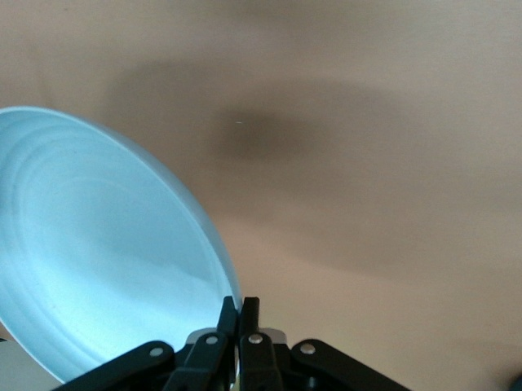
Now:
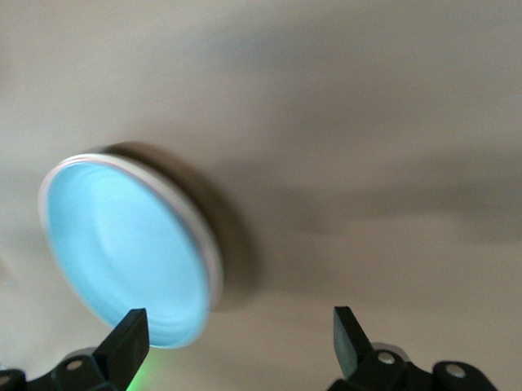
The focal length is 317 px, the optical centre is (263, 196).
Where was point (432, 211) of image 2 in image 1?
[71, 63]
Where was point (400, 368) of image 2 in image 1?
on the gripper
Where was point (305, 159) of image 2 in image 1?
out of view
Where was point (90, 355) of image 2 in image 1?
on the gripper
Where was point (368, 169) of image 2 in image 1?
[25, 22]
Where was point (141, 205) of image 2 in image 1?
out of view
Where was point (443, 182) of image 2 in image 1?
[70, 41]
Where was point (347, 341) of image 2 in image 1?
on the gripper
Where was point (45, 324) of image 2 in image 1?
out of view
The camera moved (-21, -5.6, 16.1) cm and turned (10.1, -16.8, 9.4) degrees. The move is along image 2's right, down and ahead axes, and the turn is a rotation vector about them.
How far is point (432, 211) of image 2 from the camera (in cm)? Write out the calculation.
In image 1: (71, 63)
Lens distortion: small
With the camera's turn undone = (71, 63) rotated by (-10.1, 16.8, -9.4) degrees = (176, 157)
Parallax in x = 176 - 432 = -256 px
Pixels from centre = 176 - 263 = -87 px
Depth = (focal length * move right - pixels from centre * move ahead) / parallax = (317 * (-21) - (-87) * 16.1) / (-256) = (-6657 - (-1400.7)) / (-256) = -5256.3 / (-256) = 20.5 cm
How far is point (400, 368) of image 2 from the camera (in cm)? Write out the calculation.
In image 1: it moves with the camera, so can't triangulate
Depth: about 9.8 cm
